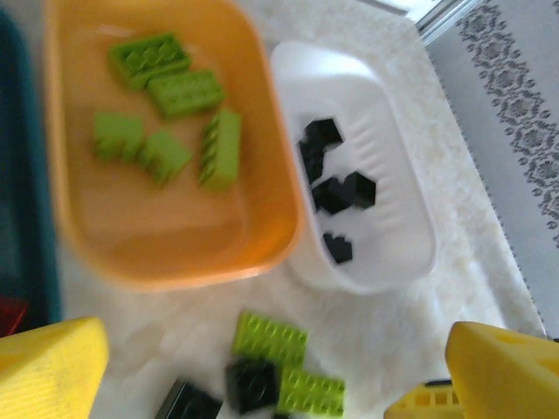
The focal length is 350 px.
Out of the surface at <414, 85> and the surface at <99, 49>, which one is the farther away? the surface at <414, 85>
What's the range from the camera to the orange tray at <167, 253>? 26.3 centimeters
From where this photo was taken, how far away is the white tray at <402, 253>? 37.0 centimeters
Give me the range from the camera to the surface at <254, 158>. 30.7 centimeters
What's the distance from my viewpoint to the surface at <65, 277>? 22.5 centimeters
